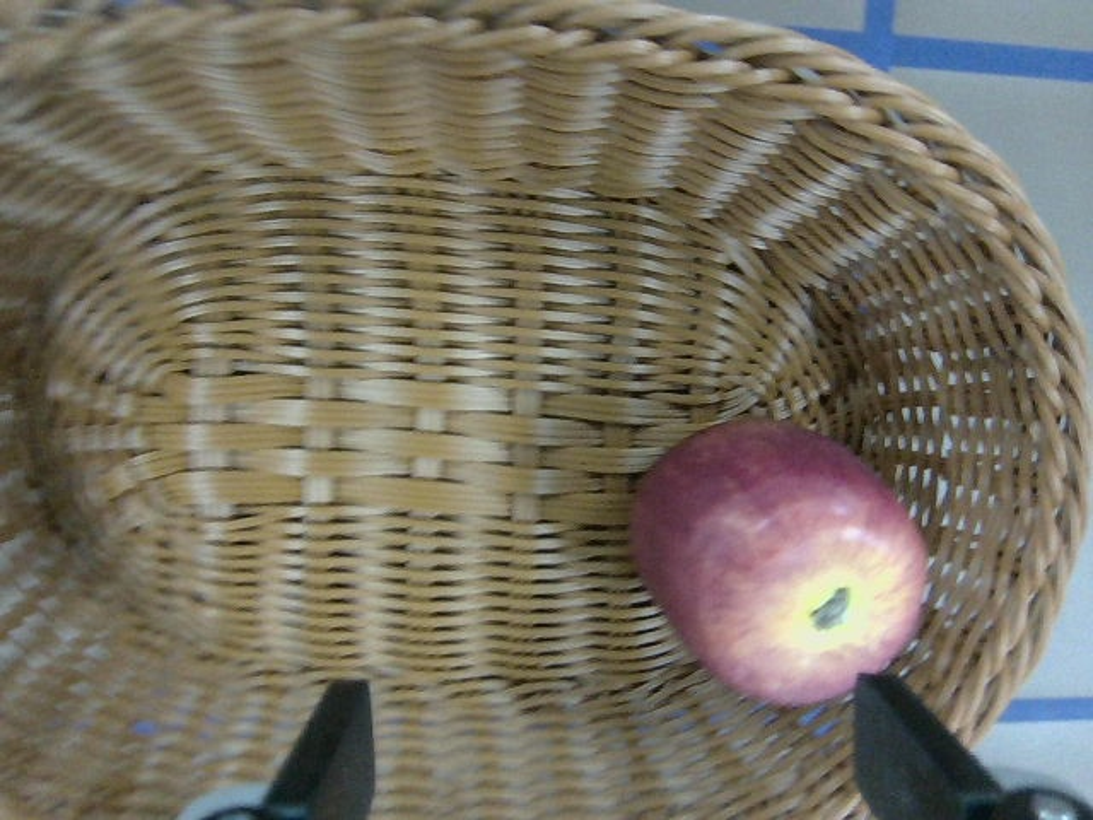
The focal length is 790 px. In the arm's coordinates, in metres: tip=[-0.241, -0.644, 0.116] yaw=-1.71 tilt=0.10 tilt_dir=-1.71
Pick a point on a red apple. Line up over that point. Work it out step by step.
Red apple: at (779, 556)
Where the gripper would land: (553, 548)
Gap right in the picture ≈ 0.052 m
Gap up in the picture ≈ 0.013 m
Picture right, in the arm's axes = (cos(yaw), sin(yaw)) = (cos(-1.71), sin(-1.71)) = (-0.139, -0.990)
Picture up, in the arm's axes = (-sin(yaw), cos(yaw)) = (0.990, -0.139)
Move = gap right * picture right + gap up * picture up = 0.052 * (-0.139, -0.990) + 0.013 * (0.990, -0.139) = (0.006, -0.053) m
Target = tip + move = (-0.241, -0.644) + (0.006, -0.053) = (-0.235, -0.697) m
Length of the move = sqrt(0.006^2 + (-0.053)^2) = 0.053 m
Lined up before moving (within 0.02 m)? 0.053 >= 0.02, so no
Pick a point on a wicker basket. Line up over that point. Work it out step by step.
Wicker basket: at (373, 282)
Where the gripper would land: (553, 548)
Gap right in the picture ≈ -0.055 m
Gap up in the picture ≈ 0.088 m
Picture right, in the arm's axes = (cos(yaw), sin(yaw)) = (cos(-1.71), sin(-1.71)) = (-0.139, -0.990)
Picture up, in the arm's axes = (-sin(yaw), cos(yaw)) = (0.990, -0.139)
Move = gap right * picture right + gap up * picture up = -0.055 * (-0.139, -0.990) + 0.088 * (0.990, -0.139) = (0.095, 0.042) m
Target = tip + move = (-0.241, -0.644) + (0.095, 0.042) = (-0.146, -0.602) m
Length of the move = sqrt(0.095^2 + 0.042^2) = 0.104 m
Lined up before moving (within 0.02 m)? 0.104 >= 0.02, so no
